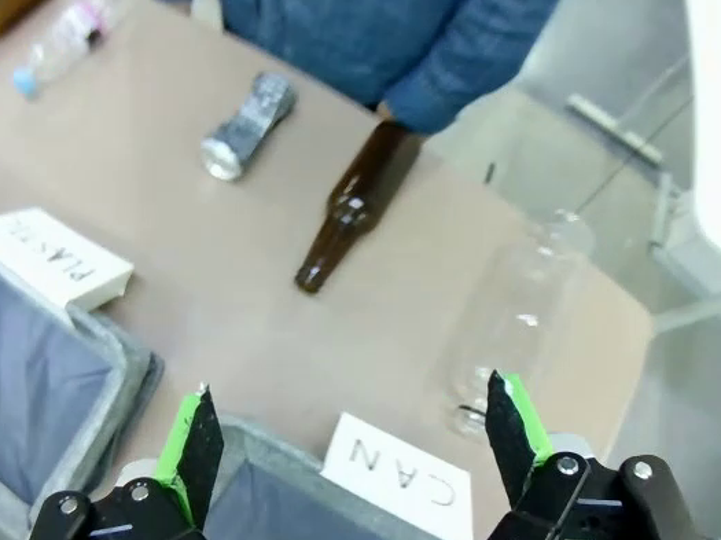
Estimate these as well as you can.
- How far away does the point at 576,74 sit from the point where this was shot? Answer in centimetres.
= 174.4
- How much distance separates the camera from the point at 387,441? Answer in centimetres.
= 40.0
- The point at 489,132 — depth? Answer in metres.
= 1.675
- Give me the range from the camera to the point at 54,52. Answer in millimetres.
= 456
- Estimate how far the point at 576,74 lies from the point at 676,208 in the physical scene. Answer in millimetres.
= 656
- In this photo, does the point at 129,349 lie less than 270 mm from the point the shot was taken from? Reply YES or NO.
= NO
